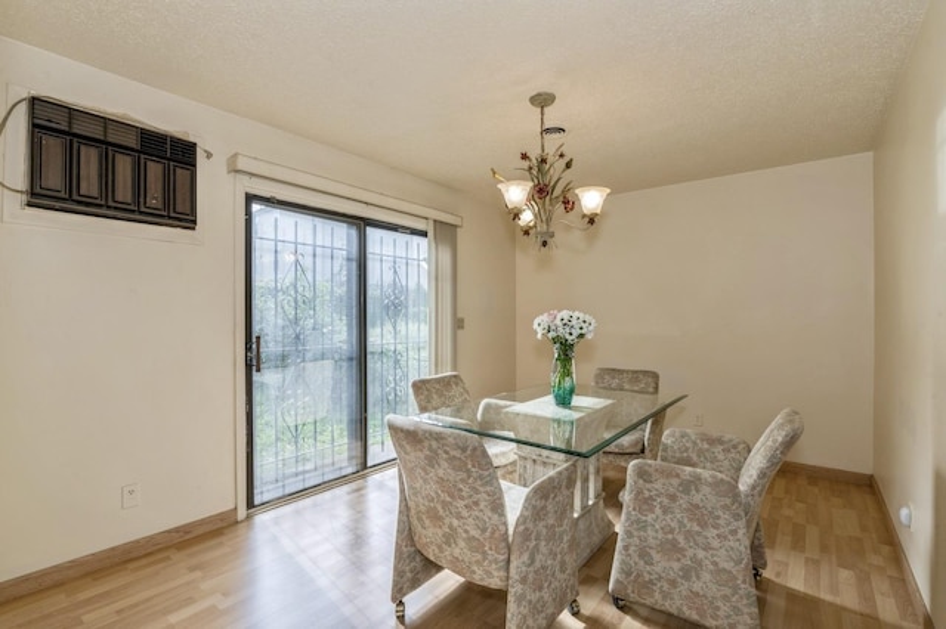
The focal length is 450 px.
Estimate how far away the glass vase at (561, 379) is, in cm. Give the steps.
Opposite edges: (563, 342), (563, 407)
True span ~ 39.0 cm
Span in pixels = 407 - 342 = 65 px
Distance = focal length * true span / span in pixels = 450 * 39.0 / 65 = 270.0 cm
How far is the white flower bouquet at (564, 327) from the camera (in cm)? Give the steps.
Opposite edges: (532, 323), (595, 328)
True span ~ 36.4 cm
Span in pixels = sqrt((595 - 532)**2 + (328 - 323)**2) = 63 px
Distance = focal length * true span / span in pixels = 450 * 36.4 / 63 = 260.0 cm
